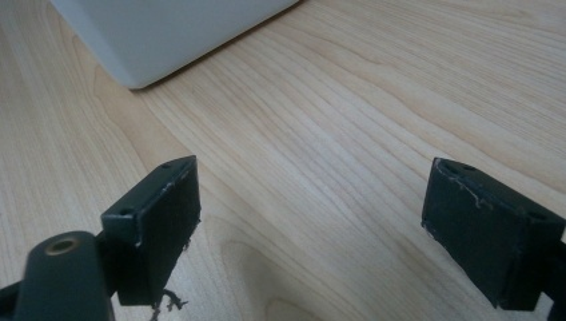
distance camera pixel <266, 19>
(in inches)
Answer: 8.4 inches
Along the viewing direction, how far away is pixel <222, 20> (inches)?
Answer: 7.2 inches
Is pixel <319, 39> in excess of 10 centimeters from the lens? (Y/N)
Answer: Y
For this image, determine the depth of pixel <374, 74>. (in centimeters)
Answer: 16.7 centimeters
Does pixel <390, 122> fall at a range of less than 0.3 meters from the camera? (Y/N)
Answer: Y
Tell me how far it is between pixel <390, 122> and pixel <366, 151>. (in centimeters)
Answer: 2.2 centimeters
